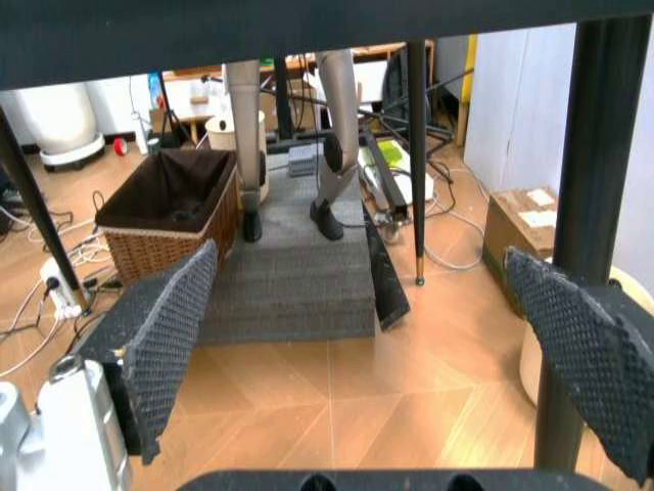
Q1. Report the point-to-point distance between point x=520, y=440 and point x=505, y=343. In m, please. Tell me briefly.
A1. A string stretched from point x=520, y=440 to point x=505, y=343 would measure 0.270 meters.

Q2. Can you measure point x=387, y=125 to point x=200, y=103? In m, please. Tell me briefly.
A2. The distance of point x=387, y=125 from point x=200, y=103 is about 1.350 meters.

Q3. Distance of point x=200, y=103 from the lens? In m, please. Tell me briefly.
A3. Relative to the camera, point x=200, y=103 sits at a depth of 2.414 meters.

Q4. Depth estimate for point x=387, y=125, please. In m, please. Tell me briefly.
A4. Measured from the camera, point x=387, y=125 is 2.286 meters away.

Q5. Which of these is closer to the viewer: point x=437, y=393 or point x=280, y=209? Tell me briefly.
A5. Of point x=280, y=209 and point x=437, y=393, the one nearer the lens is point x=437, y=393.

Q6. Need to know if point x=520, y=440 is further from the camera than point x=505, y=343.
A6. No

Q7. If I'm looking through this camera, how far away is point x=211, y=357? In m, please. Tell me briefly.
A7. From where the picture was taken, point x=211, y=357 is about 1.098 meters away.

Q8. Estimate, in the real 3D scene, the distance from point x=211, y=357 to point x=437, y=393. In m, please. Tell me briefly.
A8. distance from point x=211, y=357 to point x=437, y=393 is roughly 0.718 meters

